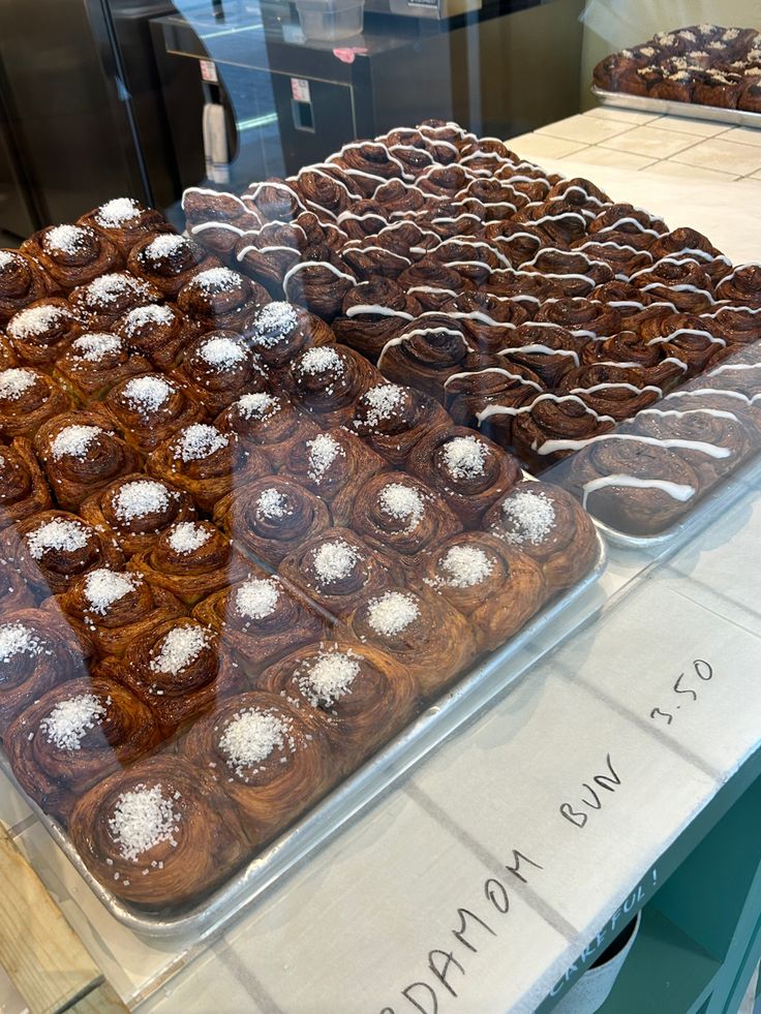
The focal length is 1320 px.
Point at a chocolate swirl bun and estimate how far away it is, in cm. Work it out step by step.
Position in the image: (157, 833)
Edges: (68, 823), (248, 846)
Span in pixels = sqrt((248 - 68)**2 + (846 - 823)**2) = 181 px
Real span ~ 8.5 cm
Distance from the camera = focal length * real span / span in pixels = 1320 * 8.5 / 181 = 62.0 cm
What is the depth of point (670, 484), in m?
0.800
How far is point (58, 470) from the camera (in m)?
0.840
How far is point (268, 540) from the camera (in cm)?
77.0
